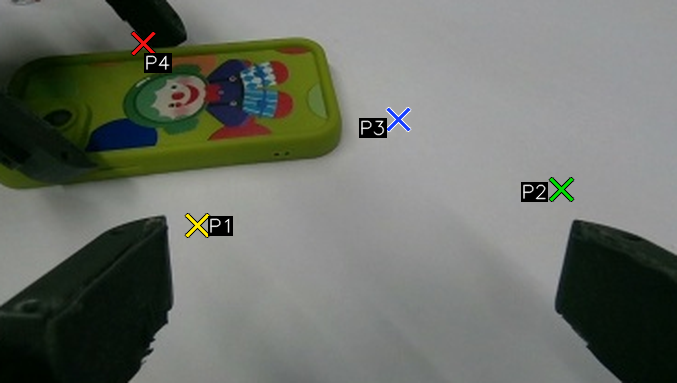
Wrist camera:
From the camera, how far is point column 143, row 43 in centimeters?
22.7 cm
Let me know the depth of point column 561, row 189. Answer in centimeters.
17.5 cm
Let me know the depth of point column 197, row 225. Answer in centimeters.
15.6 cm
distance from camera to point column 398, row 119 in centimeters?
19.8 cm
